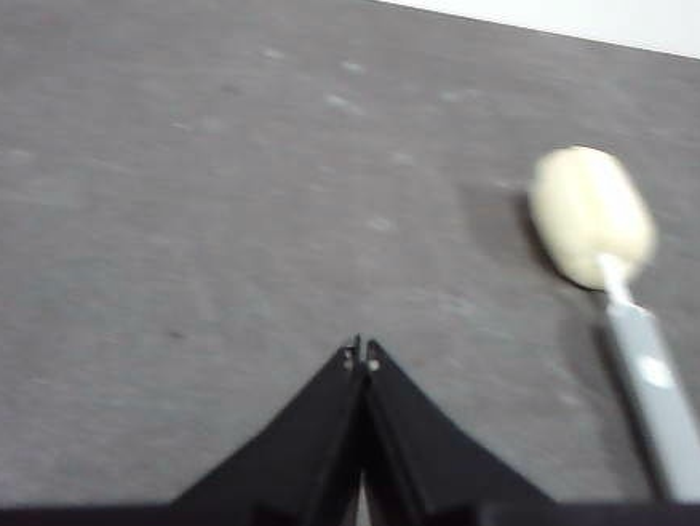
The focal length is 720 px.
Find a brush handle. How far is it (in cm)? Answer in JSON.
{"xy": [688, 474], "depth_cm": 27.1}
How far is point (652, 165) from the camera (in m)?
0.544
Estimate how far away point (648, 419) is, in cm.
29.5
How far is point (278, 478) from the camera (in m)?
0.084
